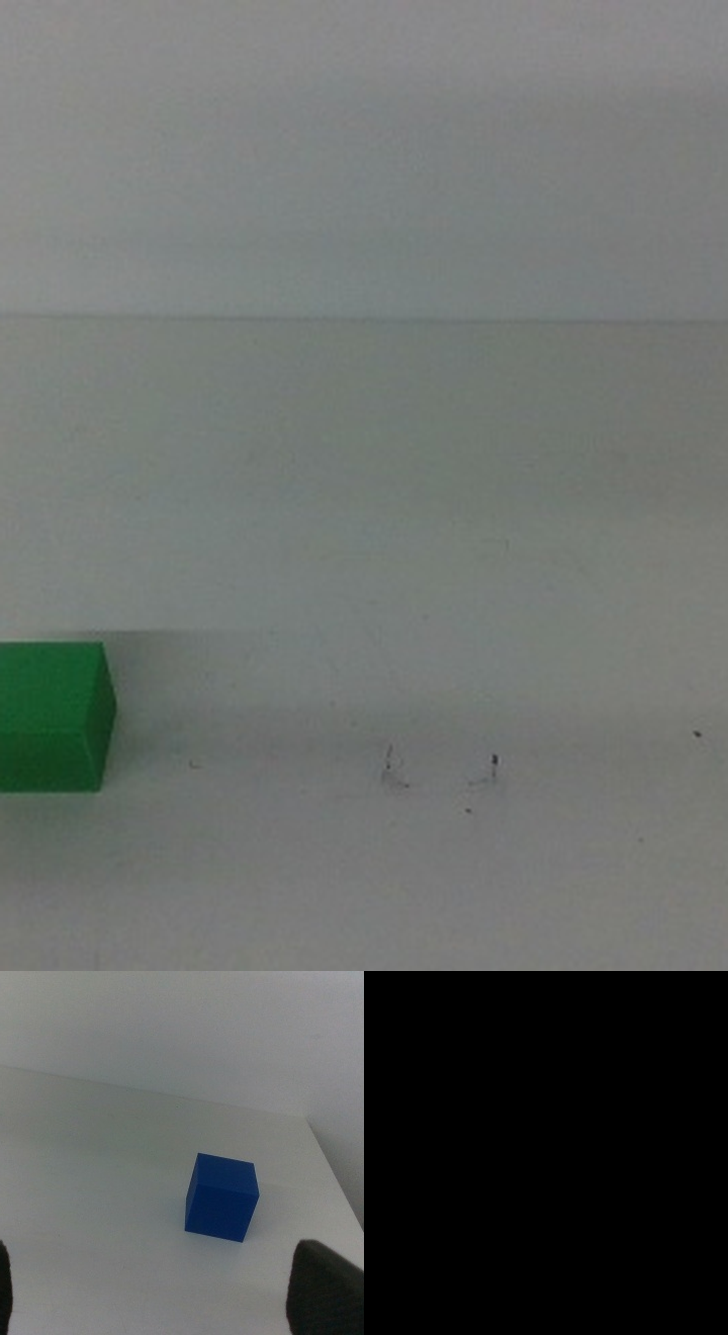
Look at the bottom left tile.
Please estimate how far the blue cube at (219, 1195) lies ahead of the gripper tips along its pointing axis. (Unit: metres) That'd be 0.226 metres.
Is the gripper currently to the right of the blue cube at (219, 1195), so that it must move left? no
